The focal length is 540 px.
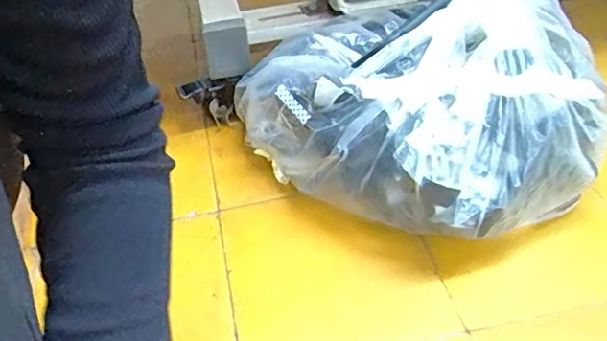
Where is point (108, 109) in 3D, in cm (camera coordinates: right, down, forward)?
(-9.4, -2.9, 25.6)

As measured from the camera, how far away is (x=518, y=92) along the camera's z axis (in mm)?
499

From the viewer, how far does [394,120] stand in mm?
512

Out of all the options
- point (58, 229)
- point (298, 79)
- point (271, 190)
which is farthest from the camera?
point (271, 190)

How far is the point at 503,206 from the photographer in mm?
489

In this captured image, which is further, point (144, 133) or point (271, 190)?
point (271, 190)

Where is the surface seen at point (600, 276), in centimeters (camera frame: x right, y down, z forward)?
(27.4, 9.8, 52.1)

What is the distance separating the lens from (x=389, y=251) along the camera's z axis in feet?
1.80

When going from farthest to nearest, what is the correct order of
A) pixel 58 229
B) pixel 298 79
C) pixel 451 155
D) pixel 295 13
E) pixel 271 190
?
pixel 295 13, pixel 271 190, pixel 298 79, pixel 451 155, pixel 58 229

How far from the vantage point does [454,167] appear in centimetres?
49.8

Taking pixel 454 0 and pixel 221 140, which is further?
pixel 221 140

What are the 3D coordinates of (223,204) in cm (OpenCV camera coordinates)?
(-9.0, 3.8, 61.0)

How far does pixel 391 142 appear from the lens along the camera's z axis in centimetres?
49.3

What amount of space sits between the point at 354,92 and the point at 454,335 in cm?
23.3

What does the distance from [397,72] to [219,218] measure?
245 millimetres

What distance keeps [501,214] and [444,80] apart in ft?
0.43

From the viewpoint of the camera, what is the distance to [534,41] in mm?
496

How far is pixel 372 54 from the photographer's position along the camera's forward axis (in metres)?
0.54

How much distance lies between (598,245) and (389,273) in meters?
0.20

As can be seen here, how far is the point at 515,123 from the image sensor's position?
50.0 cm

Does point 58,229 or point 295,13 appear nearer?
point 58,229

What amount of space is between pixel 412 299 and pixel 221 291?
0.18 m
